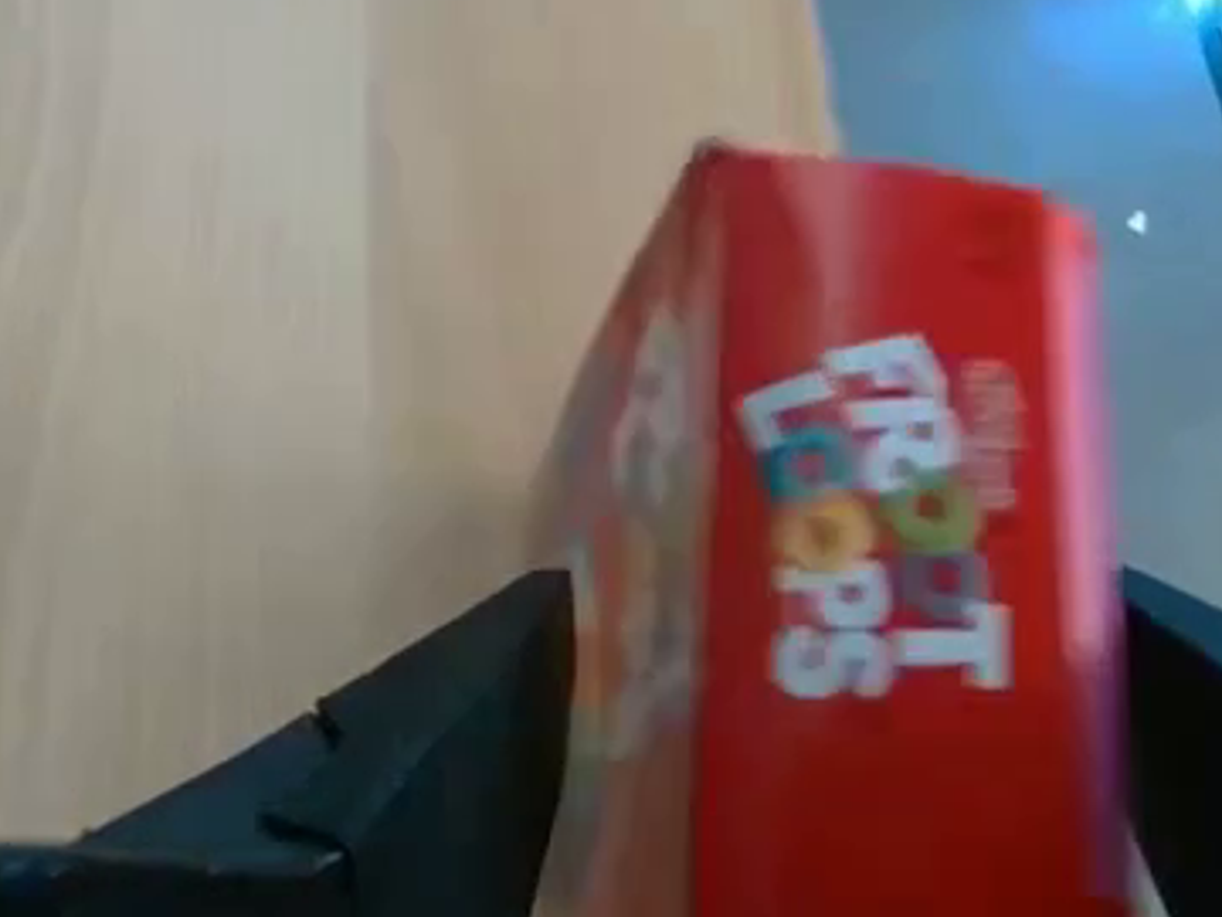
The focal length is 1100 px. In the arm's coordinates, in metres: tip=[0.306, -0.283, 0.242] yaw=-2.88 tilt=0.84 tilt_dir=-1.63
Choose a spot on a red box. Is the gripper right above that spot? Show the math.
Red box: pixel (826, 494)
Going straight down, the gripper lands at: (844, 611)
Error right in the picture ≈ -0.013 m
Error up in the picture ≈ 0.000 m
Picture right, in the arm's axes = (cos(yaw), sin(yaw)) = (cos(-2.88), sin(-2.88)) = (-0.966, -0.259)
Picture up, in the arm's axes = (-sin(yaw), cos(yaw)) = (0.259, -0.966)
Move = error right * picture right + error up * picture up = -0.013 * (-0.966, -0.259) + 0.000 * (0.259, -0.966) = (0.013, 0.003) m
New position = tip + move = (0.306, -0.283) + (0.013, 0.003) = (0.319, -0.280) m
Length of the move = sqrt(0.013^2 + 0.003^2) = 0.013 m
Lined up (within 0.02 m)? 0.013 < 0.02, so yes
